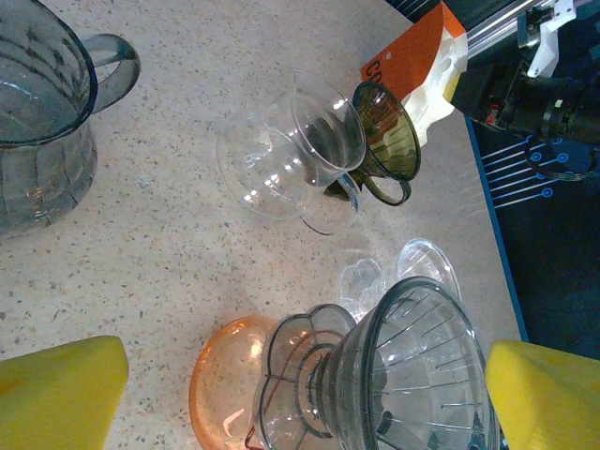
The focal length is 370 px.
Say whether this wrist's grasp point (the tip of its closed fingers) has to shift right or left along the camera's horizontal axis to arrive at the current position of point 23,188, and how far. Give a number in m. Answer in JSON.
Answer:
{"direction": "left", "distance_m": 0.132}

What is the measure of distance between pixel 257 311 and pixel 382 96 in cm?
24.9

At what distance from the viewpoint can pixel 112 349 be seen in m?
0.09

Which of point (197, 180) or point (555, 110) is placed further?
point (555, 110)

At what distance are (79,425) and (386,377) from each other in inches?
6.64

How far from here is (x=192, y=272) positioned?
10.74 inches

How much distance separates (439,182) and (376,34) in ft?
0.86

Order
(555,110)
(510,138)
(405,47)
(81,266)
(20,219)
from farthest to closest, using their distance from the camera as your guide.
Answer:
(510,138) > (405,47) > (555,110) > (81,266) > (20,219)

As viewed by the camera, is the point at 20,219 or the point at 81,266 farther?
the point at 81,266

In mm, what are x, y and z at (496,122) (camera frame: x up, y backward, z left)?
(111, -392, -213)

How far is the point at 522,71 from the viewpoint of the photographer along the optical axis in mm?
374

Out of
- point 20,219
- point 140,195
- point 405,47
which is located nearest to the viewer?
point 20,219

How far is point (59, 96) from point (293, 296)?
229 millimetres

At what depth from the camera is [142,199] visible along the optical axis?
263 mm

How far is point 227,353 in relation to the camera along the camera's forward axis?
0.27 metres

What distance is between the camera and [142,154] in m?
0.27

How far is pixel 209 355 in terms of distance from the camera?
0.851 feet

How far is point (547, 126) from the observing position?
1.221 feet

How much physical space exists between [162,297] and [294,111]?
0.16 m

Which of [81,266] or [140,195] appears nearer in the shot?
[81,266]

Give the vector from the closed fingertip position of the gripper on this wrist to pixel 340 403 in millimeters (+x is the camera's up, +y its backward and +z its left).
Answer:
(-40, -57, -16)

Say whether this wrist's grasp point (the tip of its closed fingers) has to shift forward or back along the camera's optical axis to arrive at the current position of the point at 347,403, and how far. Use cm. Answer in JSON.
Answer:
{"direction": "forward", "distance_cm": 4.8}

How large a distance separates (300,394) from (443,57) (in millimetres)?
406

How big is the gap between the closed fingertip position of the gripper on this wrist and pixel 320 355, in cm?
12.5

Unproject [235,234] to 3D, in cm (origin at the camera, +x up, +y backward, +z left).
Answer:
(-0.9, -30.7, 5.4)

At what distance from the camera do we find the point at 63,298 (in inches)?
8.46

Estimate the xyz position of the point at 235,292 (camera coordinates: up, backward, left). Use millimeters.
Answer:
(-54, -293, 51)
